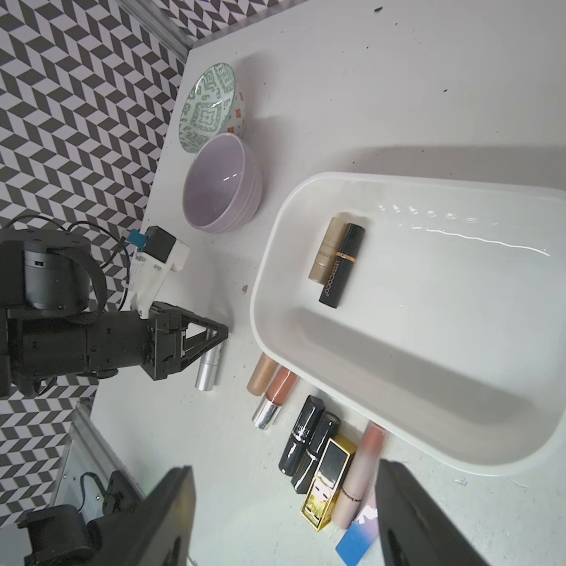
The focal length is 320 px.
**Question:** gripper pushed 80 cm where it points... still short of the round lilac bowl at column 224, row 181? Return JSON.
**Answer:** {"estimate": false}

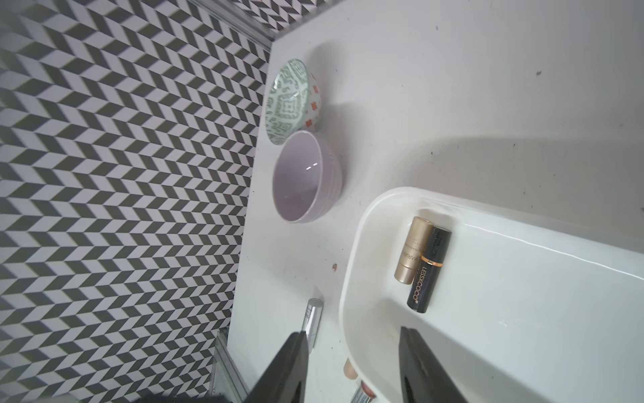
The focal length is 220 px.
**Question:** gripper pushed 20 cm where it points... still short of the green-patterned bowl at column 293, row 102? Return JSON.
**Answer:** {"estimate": true}

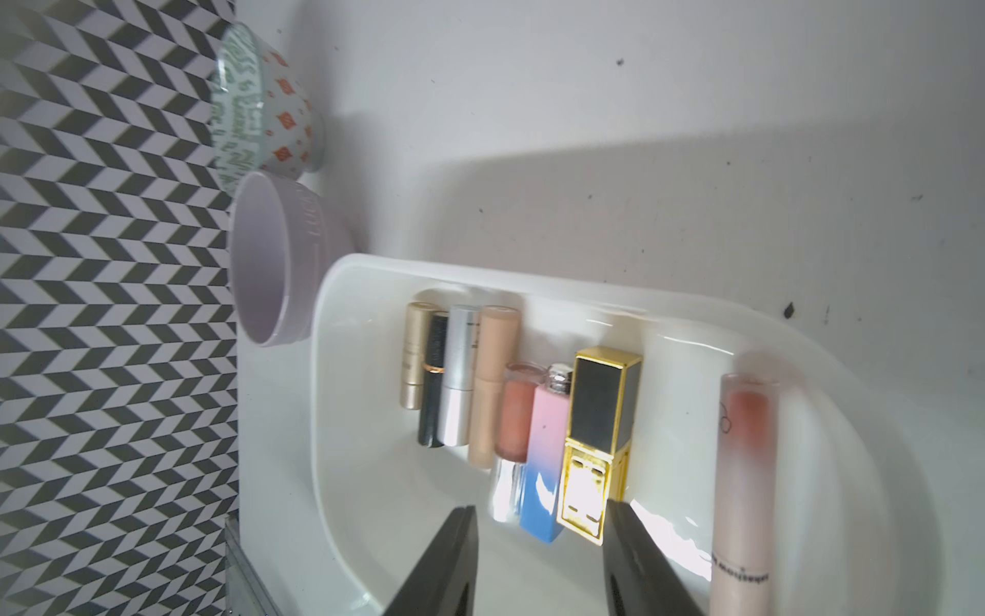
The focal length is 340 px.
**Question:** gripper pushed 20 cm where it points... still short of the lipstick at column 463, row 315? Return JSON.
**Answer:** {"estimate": false}

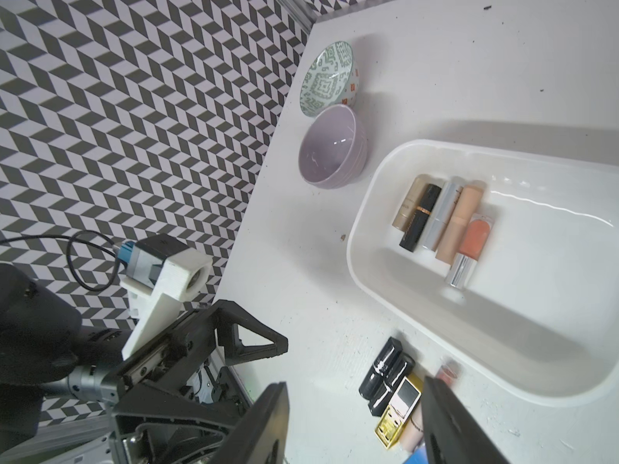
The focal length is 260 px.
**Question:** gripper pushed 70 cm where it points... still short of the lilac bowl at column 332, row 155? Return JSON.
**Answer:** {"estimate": false}

